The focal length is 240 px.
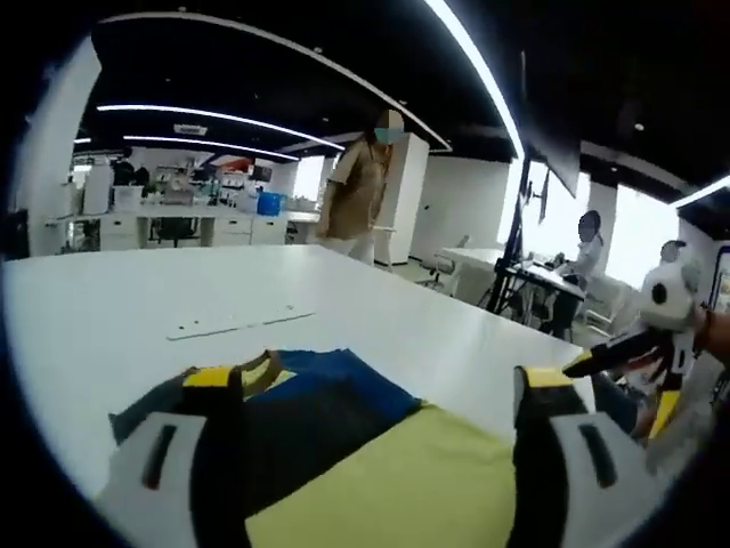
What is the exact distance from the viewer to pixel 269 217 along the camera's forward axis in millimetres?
2270

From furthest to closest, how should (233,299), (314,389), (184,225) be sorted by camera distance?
1. (184,225)
2. (233,299)
3. (314,389)

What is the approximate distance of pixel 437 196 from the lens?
514.6 cm

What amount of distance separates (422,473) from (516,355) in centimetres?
37.2

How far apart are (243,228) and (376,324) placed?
2.100 metres

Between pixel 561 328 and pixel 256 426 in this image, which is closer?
pixel 256 426

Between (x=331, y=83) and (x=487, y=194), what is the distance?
3695 millimetres

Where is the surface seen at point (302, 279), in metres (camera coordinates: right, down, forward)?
(-0.210, 0.024, 0.670)

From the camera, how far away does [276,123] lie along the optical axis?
4156mm

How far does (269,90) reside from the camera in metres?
2.849

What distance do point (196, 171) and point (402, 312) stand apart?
602.6cm

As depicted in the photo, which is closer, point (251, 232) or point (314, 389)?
point (314, 389)

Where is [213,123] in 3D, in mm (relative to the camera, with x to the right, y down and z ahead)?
(-3797, -3430, 3903)

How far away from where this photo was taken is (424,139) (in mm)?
4556

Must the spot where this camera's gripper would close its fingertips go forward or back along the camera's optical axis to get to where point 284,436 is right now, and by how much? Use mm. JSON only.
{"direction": "forward", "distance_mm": 63}

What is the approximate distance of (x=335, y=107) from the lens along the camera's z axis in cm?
360.8

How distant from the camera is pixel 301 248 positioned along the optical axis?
106.1 centimetres

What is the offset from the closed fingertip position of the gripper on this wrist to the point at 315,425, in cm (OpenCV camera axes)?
(-6.2, 11.4, 8.9)

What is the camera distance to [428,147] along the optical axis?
465.6 cm

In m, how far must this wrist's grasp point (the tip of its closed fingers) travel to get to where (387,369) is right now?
0.248

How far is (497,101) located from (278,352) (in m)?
3.045

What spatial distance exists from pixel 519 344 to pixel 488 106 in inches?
143.72

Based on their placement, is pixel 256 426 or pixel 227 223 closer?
pixel 256 426

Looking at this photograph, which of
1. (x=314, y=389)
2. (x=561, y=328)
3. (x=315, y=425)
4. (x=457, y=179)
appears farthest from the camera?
(x=457, y=179)

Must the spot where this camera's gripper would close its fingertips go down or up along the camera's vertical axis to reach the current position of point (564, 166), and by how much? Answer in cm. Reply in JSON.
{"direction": "up", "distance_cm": 44.2}

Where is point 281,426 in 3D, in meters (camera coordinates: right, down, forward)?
(-0.099, 0.162, 0.199)

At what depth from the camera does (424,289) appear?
80.9 cm
